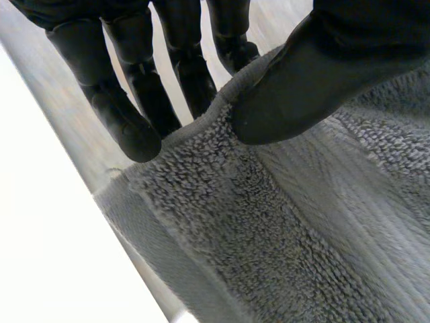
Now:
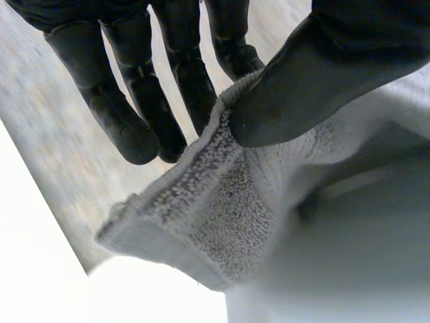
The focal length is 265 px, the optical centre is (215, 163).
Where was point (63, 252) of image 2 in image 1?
[151, 307]
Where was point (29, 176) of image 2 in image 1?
[118, 242]
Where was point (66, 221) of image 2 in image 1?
[148, 277]
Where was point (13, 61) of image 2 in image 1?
[99, 150]
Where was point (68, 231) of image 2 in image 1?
[151, 286]
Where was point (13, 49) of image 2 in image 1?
[99, 140]
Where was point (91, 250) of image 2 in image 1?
[171, 302]
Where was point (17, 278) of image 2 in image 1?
out of view
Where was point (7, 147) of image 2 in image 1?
[100, 220]
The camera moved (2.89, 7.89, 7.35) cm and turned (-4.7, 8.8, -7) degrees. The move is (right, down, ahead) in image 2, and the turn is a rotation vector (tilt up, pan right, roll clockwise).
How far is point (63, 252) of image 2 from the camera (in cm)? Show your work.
Same point in image 1: (151, 307)
Lens distortion: small
Corrected for the turn = (151, 307) rotated by (4.7, -8.8, 7) degrees = (93, 276)
Disparity in x = 93 - 63 = 30 px
Pixels from centre = 93 - 215 = -122 px
Depth = (focal length * move right - pixels from centre * move ahead) / disparity = (265 * 2.89 - (-122) * 7.35) / 30 = (765.85 - (-896.7)) / 30 = 1662.55 / 30 = 55.4 cm
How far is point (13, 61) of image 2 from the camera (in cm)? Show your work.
Same point in image 1: (99, 150)
Lens distortion: small
Corrected for the turn = (99, 150) rotated by (4.7, -8.8, 7) degrees = (49, 108)
Disparity in y = 108 - 61 = 47 px
Pixels from centre = 108 - 163 = -55 px
Depth = (focal length * move down - pixels from centre * move ahead) / disparity = (265 * 7.89 - (-55) * 7.35) / 47 = (2090.85 - (-404.25)) / 47 = 2495.1 / 47 = 53.1 cm
